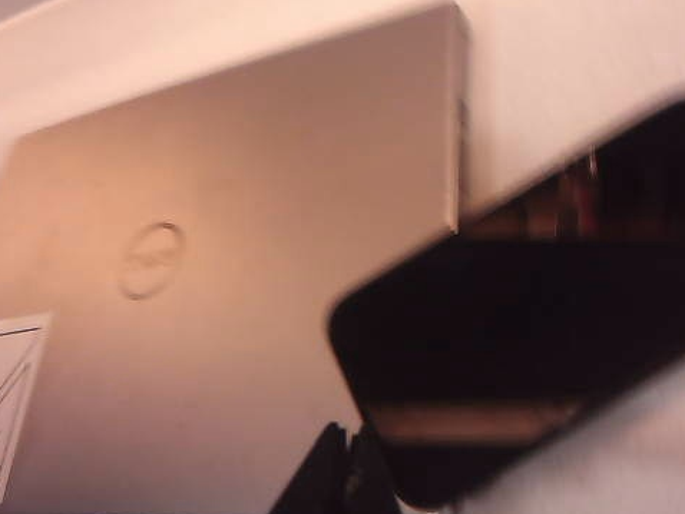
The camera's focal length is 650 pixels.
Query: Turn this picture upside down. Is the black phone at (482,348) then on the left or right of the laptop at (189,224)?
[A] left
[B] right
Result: A
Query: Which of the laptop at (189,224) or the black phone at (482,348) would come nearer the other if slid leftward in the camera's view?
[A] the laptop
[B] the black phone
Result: B
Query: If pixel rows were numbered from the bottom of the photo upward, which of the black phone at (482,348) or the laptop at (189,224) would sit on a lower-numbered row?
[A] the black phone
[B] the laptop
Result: A
